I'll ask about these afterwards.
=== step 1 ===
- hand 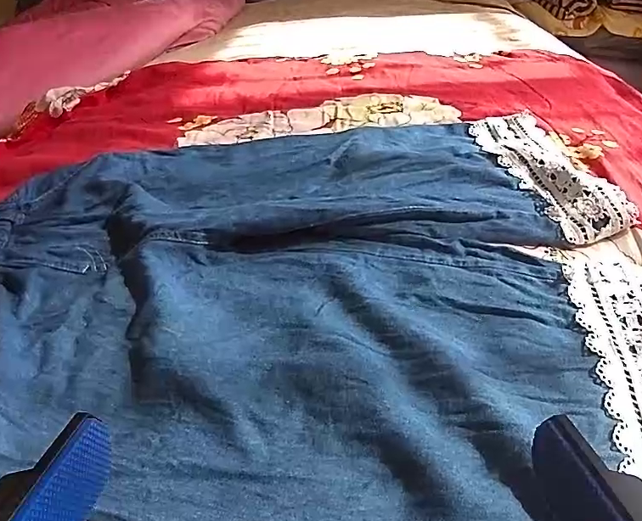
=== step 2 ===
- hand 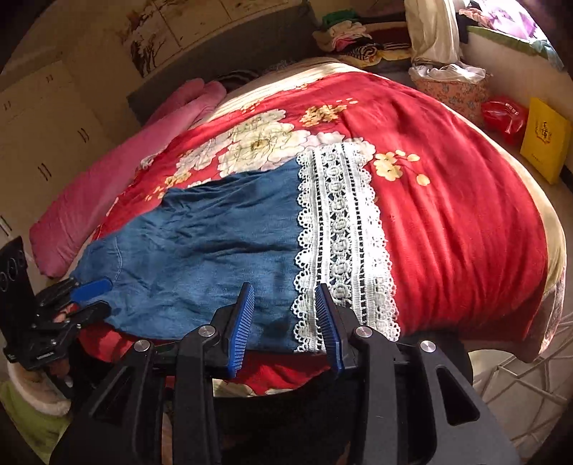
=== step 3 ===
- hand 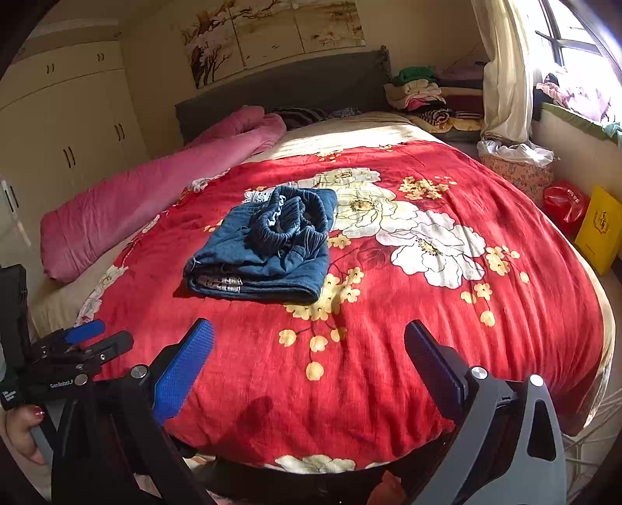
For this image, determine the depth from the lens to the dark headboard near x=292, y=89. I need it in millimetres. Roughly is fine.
1737
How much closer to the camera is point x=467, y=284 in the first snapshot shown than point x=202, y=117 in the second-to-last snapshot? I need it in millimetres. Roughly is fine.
696
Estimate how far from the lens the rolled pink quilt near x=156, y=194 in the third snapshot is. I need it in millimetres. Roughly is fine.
667
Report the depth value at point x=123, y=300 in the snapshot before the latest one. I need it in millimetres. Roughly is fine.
229
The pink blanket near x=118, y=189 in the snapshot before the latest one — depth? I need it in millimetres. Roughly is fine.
659
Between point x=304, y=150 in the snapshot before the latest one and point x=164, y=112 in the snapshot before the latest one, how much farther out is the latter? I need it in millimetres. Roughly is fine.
889
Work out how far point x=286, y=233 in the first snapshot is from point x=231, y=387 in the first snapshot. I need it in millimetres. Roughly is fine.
118
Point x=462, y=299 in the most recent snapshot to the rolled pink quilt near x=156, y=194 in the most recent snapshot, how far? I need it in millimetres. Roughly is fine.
853
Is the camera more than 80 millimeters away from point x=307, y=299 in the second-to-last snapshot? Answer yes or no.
yes
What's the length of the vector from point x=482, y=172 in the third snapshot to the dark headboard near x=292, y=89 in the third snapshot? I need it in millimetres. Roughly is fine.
1916
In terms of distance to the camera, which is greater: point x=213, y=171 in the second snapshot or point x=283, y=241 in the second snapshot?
point x=213, y=171 in the second snapshot
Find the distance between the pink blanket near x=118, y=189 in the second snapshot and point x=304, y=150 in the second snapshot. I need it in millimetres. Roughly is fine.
768
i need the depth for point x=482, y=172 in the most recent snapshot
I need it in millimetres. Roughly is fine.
413
